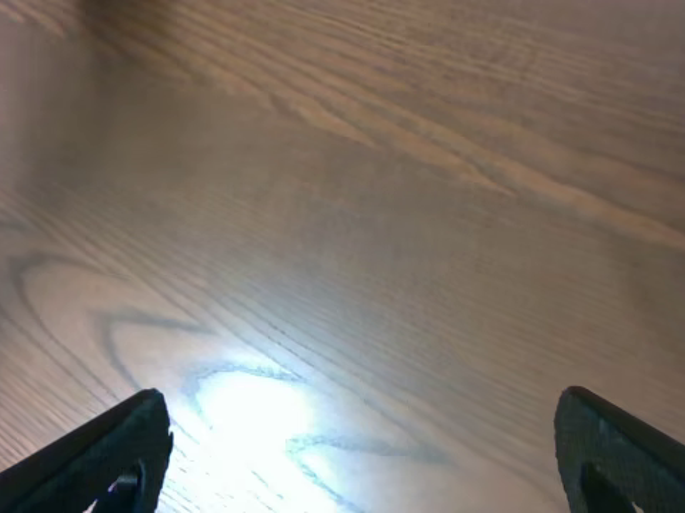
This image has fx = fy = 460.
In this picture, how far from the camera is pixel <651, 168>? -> 0.294 metres.
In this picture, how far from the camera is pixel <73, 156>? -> 0.428 metres.
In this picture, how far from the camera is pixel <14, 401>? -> 0.404 metres.
